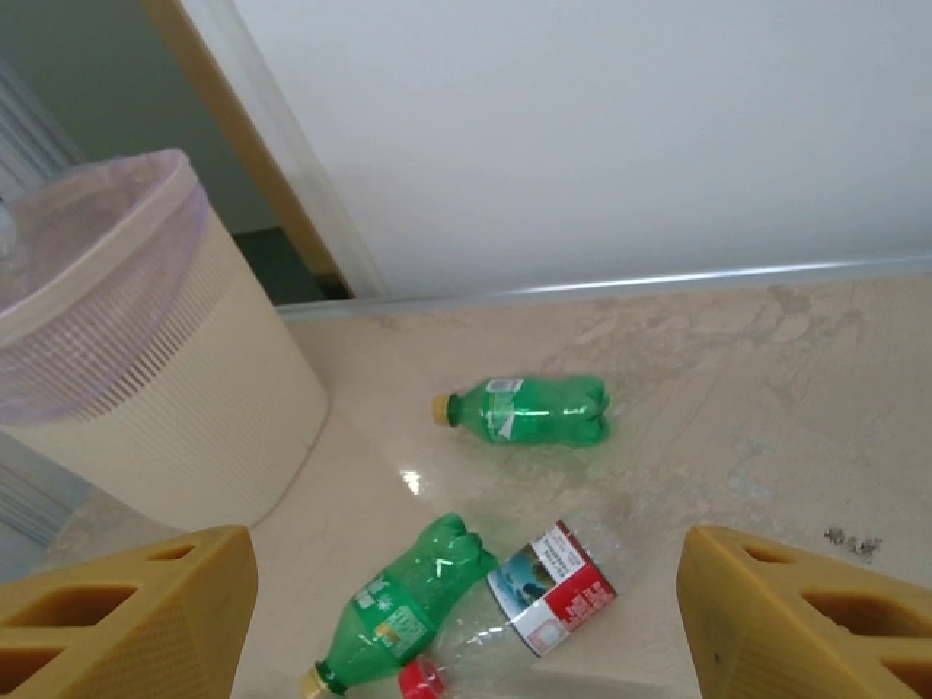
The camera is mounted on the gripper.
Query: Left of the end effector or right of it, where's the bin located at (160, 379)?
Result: left
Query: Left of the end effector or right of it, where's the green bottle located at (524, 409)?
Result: right
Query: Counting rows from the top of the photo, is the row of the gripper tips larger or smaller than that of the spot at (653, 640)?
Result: smaller
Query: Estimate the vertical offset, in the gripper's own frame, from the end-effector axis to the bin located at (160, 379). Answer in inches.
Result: down: 6.1 in
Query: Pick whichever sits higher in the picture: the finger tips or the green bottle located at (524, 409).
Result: the green bottle located at (524, 409)
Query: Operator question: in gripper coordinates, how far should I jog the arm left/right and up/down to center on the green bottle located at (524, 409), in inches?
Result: right: 1.9 in, then down: 7.7 in
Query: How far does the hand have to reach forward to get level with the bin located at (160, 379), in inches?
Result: approximately 12.6 in
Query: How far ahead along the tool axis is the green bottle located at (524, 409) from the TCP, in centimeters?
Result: approximately 34.4 cm
